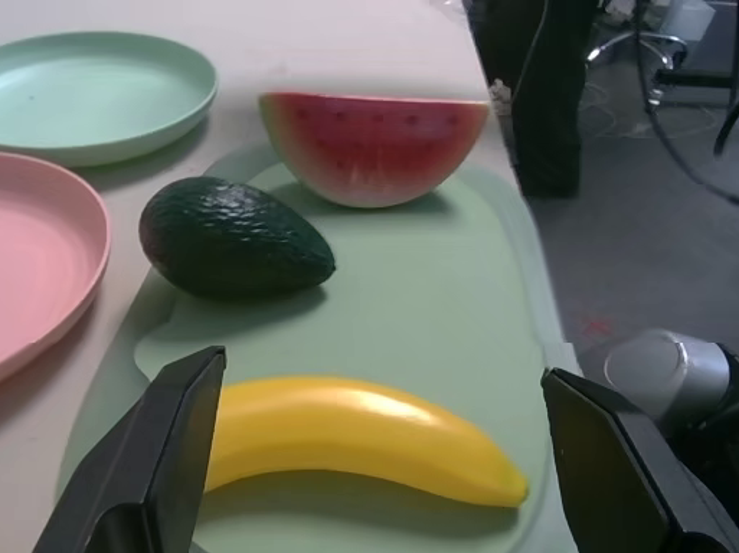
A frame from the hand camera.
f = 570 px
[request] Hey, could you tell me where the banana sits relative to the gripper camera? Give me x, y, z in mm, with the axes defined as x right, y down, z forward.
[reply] -16, 26, 194
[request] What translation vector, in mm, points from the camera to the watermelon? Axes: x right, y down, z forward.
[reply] 17, -106, 307
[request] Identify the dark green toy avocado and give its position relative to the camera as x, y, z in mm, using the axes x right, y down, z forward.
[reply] -50, -48, 247
